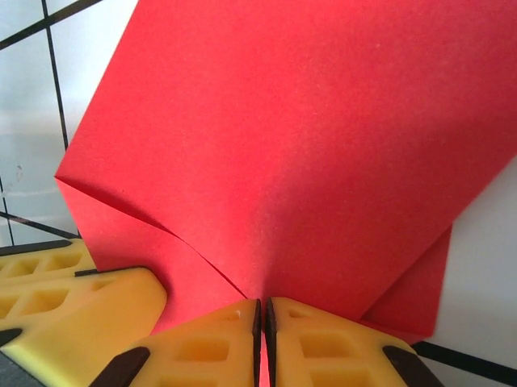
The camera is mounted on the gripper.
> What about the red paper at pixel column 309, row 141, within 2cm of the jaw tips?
No.
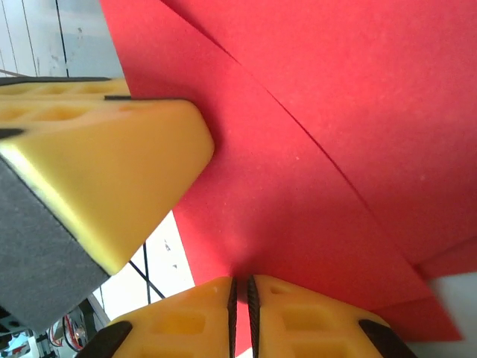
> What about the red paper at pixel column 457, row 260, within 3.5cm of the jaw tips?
No.
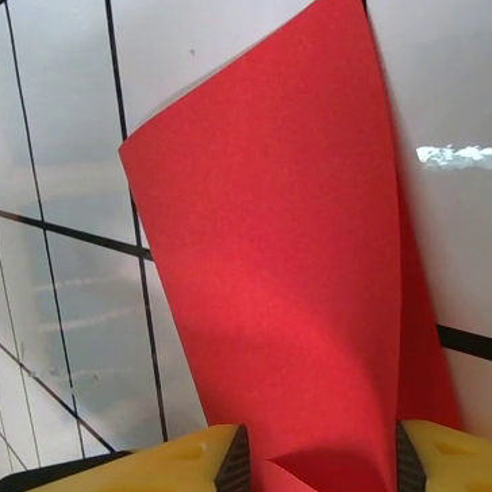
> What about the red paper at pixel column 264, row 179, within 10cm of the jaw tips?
Yes.
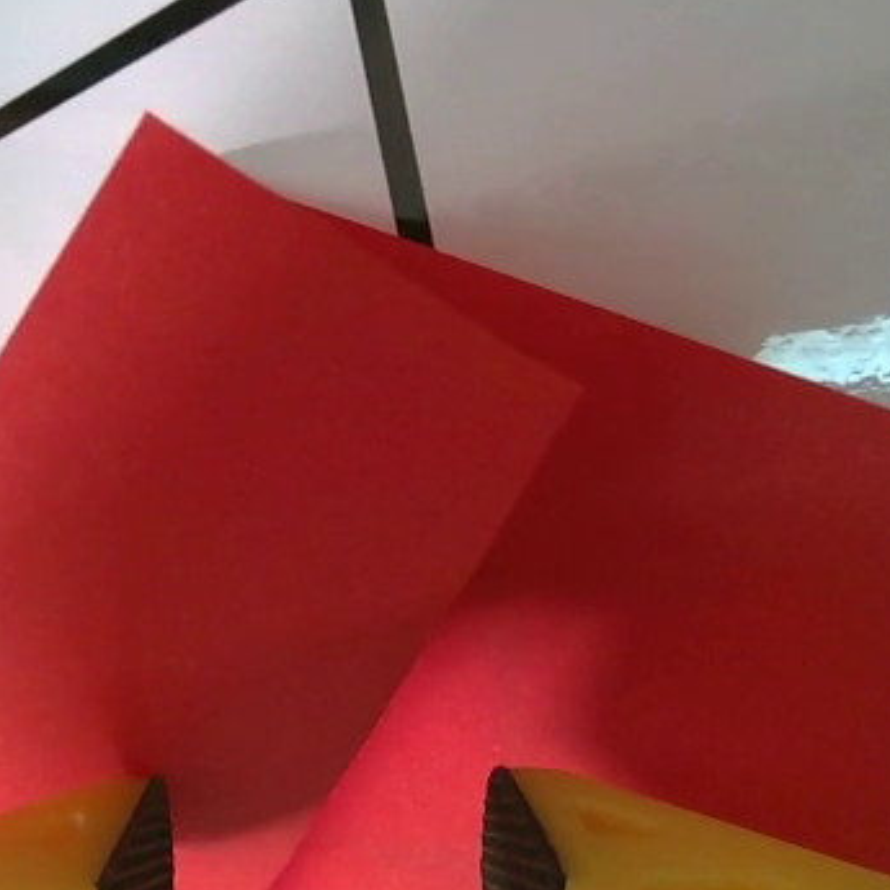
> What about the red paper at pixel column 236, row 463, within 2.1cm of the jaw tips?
No.
